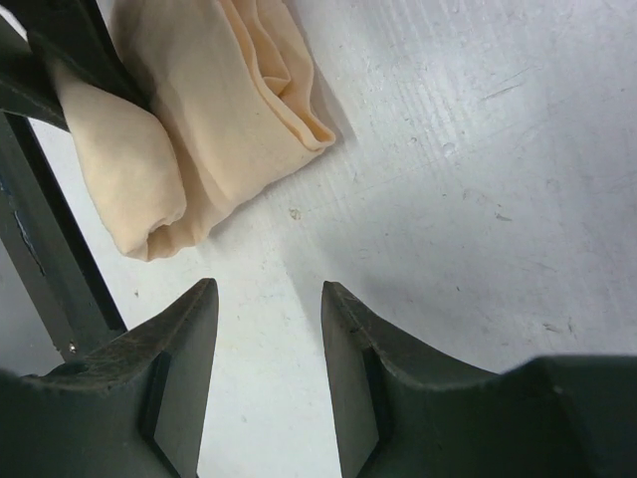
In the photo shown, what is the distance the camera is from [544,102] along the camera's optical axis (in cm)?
11.7

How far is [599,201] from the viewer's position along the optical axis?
0.388ft

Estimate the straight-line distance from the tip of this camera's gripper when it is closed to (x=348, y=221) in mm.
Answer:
41

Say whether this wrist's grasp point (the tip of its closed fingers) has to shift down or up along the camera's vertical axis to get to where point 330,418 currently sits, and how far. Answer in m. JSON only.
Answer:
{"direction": "down", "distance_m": 0.069}

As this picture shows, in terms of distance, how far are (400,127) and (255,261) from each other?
0.093 metres

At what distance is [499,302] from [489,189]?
0.037 m

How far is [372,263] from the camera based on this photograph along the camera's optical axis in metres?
0.165

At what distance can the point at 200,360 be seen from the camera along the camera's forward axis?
0.110 m

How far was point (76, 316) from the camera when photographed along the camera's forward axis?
1.154ft

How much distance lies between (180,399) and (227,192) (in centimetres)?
9.6

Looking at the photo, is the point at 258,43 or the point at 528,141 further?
the point at 258,43

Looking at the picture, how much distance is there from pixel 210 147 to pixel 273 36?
0.046 meters

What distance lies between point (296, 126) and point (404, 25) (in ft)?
0.144

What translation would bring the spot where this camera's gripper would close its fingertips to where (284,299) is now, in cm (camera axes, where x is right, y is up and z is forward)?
(0.2, -1.0, 5.0)

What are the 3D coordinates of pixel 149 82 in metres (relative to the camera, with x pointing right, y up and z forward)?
(-0.069, 0.064, 0.169)

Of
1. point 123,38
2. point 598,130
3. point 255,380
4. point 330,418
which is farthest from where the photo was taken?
point 255,380

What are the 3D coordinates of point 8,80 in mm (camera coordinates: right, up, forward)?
(-102, 52, 131)

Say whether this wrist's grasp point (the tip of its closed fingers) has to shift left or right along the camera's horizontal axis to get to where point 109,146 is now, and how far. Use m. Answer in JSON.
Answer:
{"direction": "left", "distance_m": 0.062}

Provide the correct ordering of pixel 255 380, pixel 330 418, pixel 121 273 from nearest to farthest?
pixel 330 418 → pixel 255 380 → pixel 121 273

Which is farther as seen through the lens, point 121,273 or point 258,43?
point 121,273

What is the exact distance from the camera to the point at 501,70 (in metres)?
0.120

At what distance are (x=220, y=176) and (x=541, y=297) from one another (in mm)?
116

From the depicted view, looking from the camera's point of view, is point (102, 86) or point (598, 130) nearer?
point (598, 130)

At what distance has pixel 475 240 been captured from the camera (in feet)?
0.460

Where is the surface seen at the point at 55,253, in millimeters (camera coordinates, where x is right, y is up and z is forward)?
(-214, -12, 332)

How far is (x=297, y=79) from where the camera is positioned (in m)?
0.148

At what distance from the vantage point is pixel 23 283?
0.396 meters
